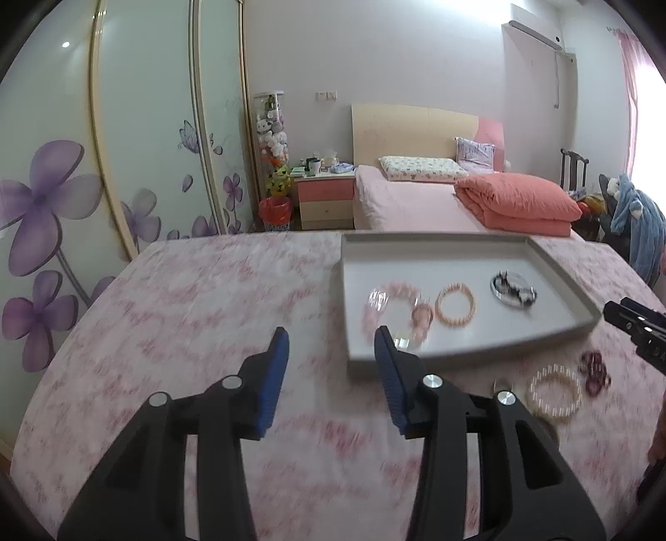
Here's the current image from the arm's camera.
The distance between the camera and the bed at column 416, row 200 comes out to one thousand three hundred ninety-three millimetres.
In this image, the depth of the bedside cabinet at column 327, row 202 is roughly one thousand nine hundred sixty-two millimetres.
The camera depth at the point at column 294, row 162 is two thousand one hundred six millimetres.
Of the point at column 437, row 161 and the point at column 312, row 236, the one with the larger depth is the point at column 437, row 161.
In this image, the depth of the point at column 329, row 473 is roughly one hundred thirty-six millimetres.
Of the point at column 500, row 236 and the point at column 521, row 345, the camera is farther from the point at column 500, row 236.
The distance between the camera and the point at column 411, row 400 comes out to seventy millimetres.
The bed at column 416, row 200 lies at a distance from the bedside cabinet at column 327, row 202 of about seven hundred eighty-eight millimetres.
